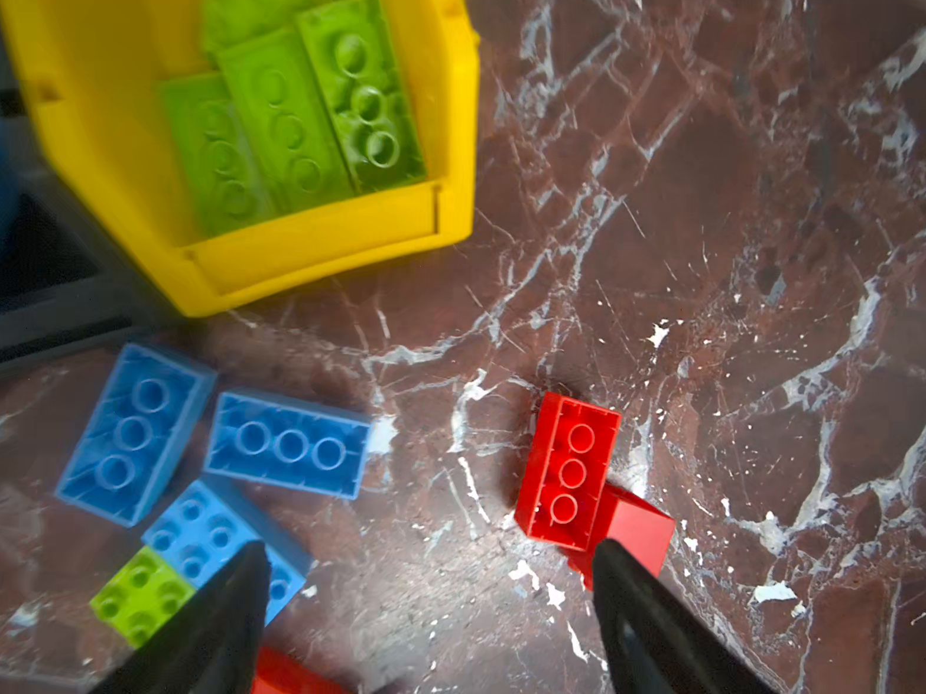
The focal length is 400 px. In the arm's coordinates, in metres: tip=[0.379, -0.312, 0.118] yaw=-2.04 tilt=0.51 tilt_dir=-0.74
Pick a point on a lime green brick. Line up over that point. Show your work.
Lime green brick: pixel (266, 67)
Where the gripper would land: (401, 450)
Error right in the picture ≈ -0.054 m
Error up in the picture ≈ 0.151 m
Picture right, in the arm's axes = (cos(yaw), sin(yaw)) = (cos(-2.04), sin(-2.04)) = (-0.452, -0.892)
Picture up, in the arm's axes = (-sin(yaw), cos(yaw)) = (0.892, -0.452)
Move = error right × picture right + error up × picture up = -0.054 × (-0.452, -0.892) + 0.151 × (0.892, -0.452) = (0.159, -0.020) m
Goal = tip + move = (0.379, -0.312) + (0.159, -0.020) = (0.538, -0.332) m
Length of the move = √(0.159² + (-0.020)²) = 0.160 m
Lined up before moving (within 0.02 m)? 0.160 ≥ 0.02, so no
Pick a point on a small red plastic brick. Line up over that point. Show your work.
Small red plastic brick: pixel (574, 441)
Where the gripper would land: (401, 450)
Error right in the picture ≈ 0.081 m
Error up in the picture ≈ 0.006 m
Picture right, in the arm's axes = (cos(yaw), sin(yaw)) = (cos(-2.04), sin(-2.04)) = (-0.452, -0.892)
Picture up, in the arm's axes = (-sin(yaw), cos(yaw)) = (0.892, -0.452)
Move = error right × picture right + error up × picture up = 0.081 × (-0.452, -0.892) + 0.006 × (0.892, -0.452) = (-0.031, -0.075) m
Goal = tip + move = (0.379, -0.312) + (-0.031, -0.075) = (0.348, -0.387) m
Length of the move = √((-0.031)² + (-0.075)²) = 0.081 m
Lined up before moving (within 0.02 m)? 0.081 ≥ 0.02, so no
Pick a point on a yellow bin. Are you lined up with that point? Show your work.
Yellow bin: pixel (97, 40)
Where the gripper would land: (401, 450)
Error right in the picture ≈ -0.100 m
Error up in the picture ≈ 0.140 m
Picture right, in the arm's axes = (cos(yaw), sin(yaw)) = (cos(-2.04), sin(-2.04)) = (-0.452, -0.892)
Picture up, in the arm's axes = (-sin(yaw), cos(yaw)) = (0.892, -0.452)
Move = error right × picture right + error up × picture up = -0.100 × (-0.452, -0.892) + 0.140 × (0.892, -0.452) = (0.170, 0.026) m
Goal = tip + move = (0.379, -0.312) + (0.170, 0.026) = (0.549, -0.286) m
Length of the move = √(0.170² + 0.026²) = 0.172 m
Lined up (within 0.02 m)? 0.172 ≥ 0.02, so no
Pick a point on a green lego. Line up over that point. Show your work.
Green lego: pixel (345, 33)
Where the gripper would land: (401, 450)
Error right in the picture ≈ -0.024 m
Error up in the picture ≈ 0.160 m
Picture right, in the arm's axes = (cos(yaw), sin(yaw)) = (cos(-2.04), sin(-2.04)) = (-0.452, -0.892)
Picture up, in the arm's axes = (-sin(yaw), cos(yaw)) = (0.892, -0.452)
Move = error right × picture right + error up × picture up = -0.024 × (-0.452, -0.892) + 0.160 × (0.892, -0.452) = (0.154, -0.051) m
Goal = tip + move = (0.379, -0.312) + (0.154, -0.051) = (0.533, -0.363) m
Length of the move = √(0.154² + (-0.051)²) = 0.162 m
Lined up before moving (within 0.02 m)? 0.162 ≥ 0.02, so no
